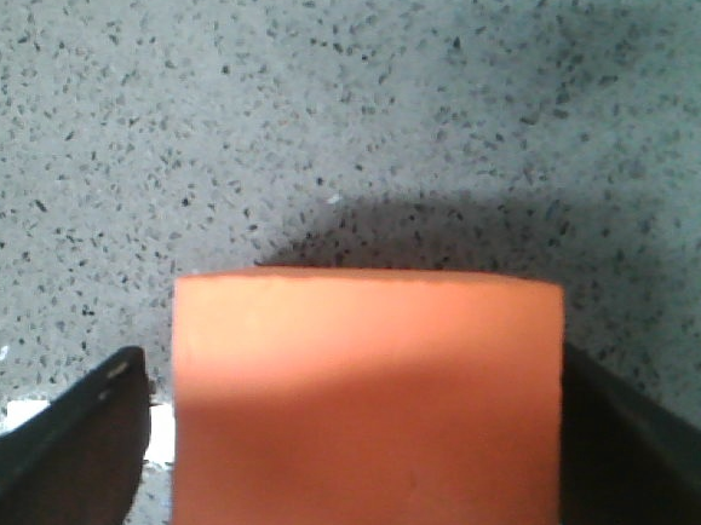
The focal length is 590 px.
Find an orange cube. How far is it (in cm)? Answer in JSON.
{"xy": [367, 394], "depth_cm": 9.0}
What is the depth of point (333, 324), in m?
0.09
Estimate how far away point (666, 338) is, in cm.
14.7
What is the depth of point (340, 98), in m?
0.16
